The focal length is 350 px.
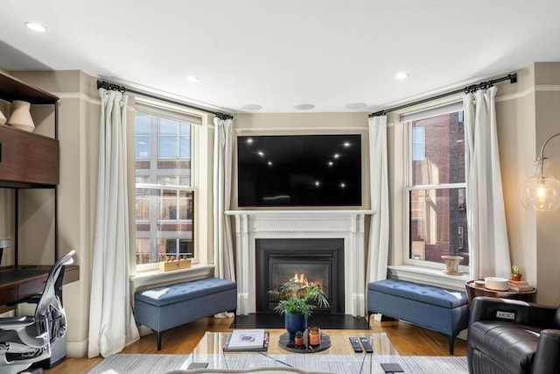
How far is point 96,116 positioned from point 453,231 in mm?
3866

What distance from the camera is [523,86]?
317 centimetres

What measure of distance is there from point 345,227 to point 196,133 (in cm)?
220

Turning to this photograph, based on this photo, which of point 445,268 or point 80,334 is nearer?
point 80,334

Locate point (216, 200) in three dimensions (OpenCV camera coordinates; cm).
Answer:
(-78, 16, 433)

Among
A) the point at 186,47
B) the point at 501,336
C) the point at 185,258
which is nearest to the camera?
the point at 501,336

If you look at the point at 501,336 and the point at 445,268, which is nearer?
the point at 501,336

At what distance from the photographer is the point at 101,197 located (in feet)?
10.8

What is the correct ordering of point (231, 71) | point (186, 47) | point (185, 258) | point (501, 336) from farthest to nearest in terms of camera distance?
point (185, 258) → point (231, 71) → point (186, 47) → point (501, 336)

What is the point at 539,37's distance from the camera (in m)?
2.59

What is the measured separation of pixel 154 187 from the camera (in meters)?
3.98

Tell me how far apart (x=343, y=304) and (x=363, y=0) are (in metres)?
3.45

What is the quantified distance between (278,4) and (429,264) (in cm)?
326

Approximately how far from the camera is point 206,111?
434 centimetres

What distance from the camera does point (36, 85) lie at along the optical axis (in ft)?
10.6

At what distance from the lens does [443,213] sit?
398cm

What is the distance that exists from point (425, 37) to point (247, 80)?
1624mm

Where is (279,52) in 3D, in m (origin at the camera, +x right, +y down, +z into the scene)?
(0.00, -1.07, 2.80)

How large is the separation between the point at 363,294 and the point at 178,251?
2316 millimetres

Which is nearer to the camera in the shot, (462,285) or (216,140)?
(462,285)

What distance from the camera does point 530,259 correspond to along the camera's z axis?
3.06m

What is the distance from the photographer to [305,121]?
4.57 m

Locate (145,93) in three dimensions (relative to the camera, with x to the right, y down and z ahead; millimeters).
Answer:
(-1415, -987, 3715)
